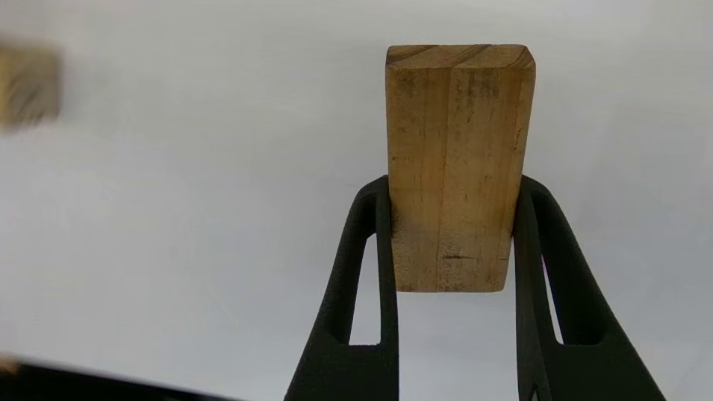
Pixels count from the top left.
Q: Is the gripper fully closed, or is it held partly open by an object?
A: Partly open, around an object
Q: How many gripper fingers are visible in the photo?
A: Two fingers
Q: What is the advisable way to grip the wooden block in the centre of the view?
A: Grip it firmly by its opposite long sides
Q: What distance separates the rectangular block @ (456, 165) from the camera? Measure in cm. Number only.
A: 11.6
